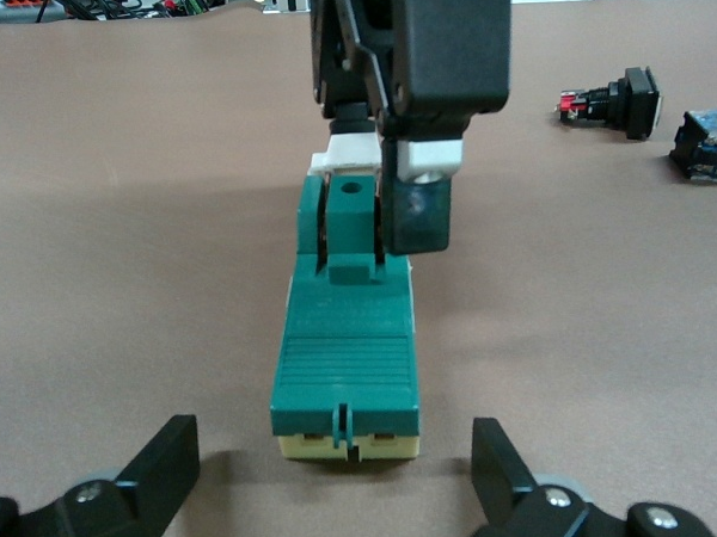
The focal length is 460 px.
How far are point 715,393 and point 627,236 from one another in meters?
0.095

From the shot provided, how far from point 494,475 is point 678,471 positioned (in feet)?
0.220

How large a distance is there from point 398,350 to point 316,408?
0.105 feet

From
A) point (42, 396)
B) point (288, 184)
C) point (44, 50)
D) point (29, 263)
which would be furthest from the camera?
point (44, 50)

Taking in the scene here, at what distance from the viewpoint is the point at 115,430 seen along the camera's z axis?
0.162 meters

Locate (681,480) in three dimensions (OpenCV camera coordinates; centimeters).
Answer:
(10.1, 6.6, 14.2)

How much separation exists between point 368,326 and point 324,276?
3.0 centimetres

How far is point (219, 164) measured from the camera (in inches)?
12.15

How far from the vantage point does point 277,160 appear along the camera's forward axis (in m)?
0.311

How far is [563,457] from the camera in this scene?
14.9 centimetres

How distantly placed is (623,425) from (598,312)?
0.055m

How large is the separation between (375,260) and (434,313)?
0.041 metres

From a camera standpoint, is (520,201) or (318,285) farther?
(520,201)

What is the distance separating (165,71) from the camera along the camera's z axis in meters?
0.459

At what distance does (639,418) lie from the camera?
6.24 inches

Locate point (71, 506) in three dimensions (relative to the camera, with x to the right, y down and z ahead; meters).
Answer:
(-0.063, 0.052, 0.101)

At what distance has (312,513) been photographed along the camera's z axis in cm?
13.9

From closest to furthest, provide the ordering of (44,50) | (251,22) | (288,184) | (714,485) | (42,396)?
(714,485), (42,396), (288,184), (44,50), (251,22)

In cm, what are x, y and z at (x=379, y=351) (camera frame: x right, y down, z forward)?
(0.7, 2.6, 14.7)

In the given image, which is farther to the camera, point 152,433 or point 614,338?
point 614,338

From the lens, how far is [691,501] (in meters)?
0.137

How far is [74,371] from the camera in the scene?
18.2 cm
